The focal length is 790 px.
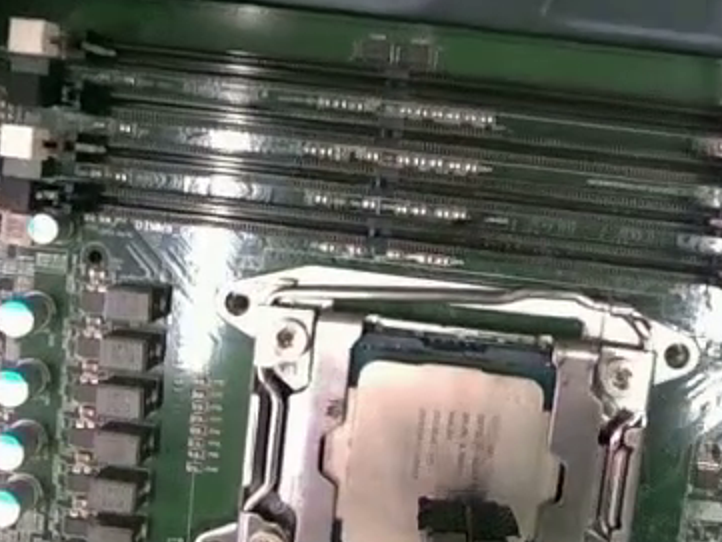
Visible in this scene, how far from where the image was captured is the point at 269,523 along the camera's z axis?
17.5 centimetres

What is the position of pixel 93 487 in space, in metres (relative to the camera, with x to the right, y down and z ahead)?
(-0.058, 0.046, 0.177)

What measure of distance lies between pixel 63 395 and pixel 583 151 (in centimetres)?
12.5

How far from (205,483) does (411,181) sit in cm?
8.1

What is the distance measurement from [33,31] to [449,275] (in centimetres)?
9.5

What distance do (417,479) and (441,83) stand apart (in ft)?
0.27

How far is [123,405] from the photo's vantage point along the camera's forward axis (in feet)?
0.57

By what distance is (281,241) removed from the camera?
0.562 ft

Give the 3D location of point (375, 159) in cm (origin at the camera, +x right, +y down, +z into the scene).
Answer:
(0.3, -2.4, 16.6)

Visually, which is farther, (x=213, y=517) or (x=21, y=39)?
(x=213, y=517)

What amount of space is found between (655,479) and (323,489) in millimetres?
72

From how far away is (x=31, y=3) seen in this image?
171mm

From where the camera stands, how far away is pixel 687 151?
0.16m

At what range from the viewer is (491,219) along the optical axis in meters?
0.17

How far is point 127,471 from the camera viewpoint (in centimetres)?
17.9

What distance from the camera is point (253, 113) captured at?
16.8 centimetres

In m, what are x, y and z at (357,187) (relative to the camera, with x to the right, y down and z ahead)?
(-0.001, -0.018, 0.168)

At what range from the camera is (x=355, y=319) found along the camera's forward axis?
0.17m

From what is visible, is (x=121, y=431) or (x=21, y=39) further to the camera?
(x=121, y=431)
